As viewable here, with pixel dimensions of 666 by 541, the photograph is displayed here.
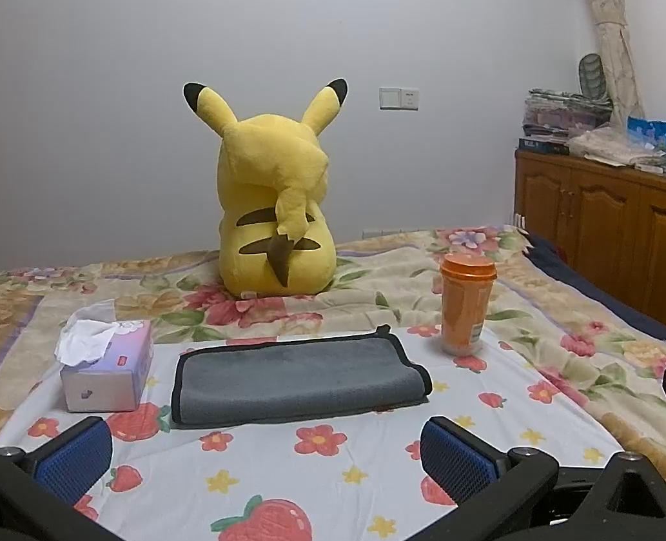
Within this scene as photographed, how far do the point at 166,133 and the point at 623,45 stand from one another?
1.93m

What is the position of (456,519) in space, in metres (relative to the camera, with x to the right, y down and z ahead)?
(0.022, 0.041, 0.070)

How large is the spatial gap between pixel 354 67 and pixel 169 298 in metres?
1.32

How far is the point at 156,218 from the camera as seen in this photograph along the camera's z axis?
70.67 inches

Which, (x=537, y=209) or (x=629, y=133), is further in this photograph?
(x=537, y=209)

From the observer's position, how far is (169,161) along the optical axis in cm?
174.8

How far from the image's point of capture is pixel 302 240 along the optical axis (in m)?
0.91

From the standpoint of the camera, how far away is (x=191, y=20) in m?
1.62

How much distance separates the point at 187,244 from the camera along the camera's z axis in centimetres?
185.2

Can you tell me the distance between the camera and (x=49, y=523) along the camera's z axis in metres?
0.06

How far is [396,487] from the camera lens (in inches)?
15.78

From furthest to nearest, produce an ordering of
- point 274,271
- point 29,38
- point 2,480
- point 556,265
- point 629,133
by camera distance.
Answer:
point 629,133 > point 29,38 > point 556,265 > point 274,271 > point 2,480

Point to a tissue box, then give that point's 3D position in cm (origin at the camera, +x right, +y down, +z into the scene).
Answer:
(107, 367), at (-25.1, 10.8, 48.8)

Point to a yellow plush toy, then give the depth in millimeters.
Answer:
(275,213), 866 millimeters

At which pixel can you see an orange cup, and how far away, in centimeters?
(467, 303), 63.5 centimeters

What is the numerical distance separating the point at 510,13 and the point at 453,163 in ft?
2.61

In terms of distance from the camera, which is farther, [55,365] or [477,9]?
[477,9]

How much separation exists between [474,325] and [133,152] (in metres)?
1.52

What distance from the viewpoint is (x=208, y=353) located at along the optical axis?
2.081 feet

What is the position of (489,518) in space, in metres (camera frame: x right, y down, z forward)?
(0.028, 0.041, 0.071)
